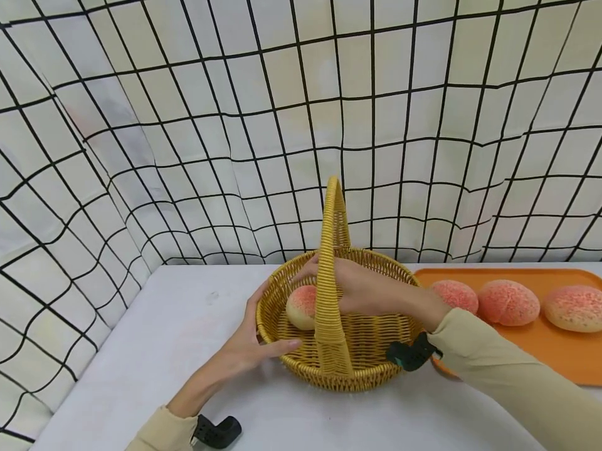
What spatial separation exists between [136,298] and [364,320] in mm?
439

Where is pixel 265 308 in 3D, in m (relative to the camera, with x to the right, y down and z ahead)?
(-0.056, 0.144, 0.477)

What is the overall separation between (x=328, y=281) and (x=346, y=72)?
1.107ft

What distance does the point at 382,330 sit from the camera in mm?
488

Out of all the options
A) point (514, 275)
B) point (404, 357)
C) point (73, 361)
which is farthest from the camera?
point (514, 275)

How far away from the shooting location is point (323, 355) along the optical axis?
0.326m

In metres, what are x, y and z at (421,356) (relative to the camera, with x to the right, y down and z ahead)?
(0.132, 0.159, 0.338)

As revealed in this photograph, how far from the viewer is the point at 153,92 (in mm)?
475

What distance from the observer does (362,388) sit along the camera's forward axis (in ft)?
1.365

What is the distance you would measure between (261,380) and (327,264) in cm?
27.8

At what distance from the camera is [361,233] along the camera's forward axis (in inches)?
25.13

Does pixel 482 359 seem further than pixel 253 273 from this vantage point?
No

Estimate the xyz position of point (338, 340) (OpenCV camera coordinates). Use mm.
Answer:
(37, 125, 300)

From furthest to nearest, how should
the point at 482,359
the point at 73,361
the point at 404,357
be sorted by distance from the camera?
the point at 73,361, the point at 404,357, the point at 482,359

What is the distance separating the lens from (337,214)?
1.633ft

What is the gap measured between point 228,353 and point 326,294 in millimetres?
199

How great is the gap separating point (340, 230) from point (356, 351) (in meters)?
0.215

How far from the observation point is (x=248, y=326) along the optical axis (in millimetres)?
434

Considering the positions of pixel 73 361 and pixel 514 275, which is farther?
pixel 514 275

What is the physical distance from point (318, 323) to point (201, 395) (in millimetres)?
195

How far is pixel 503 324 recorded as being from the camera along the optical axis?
470mm

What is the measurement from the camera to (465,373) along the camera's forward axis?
29.4 centimetres

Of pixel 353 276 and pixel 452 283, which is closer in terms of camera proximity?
pixel 353 276
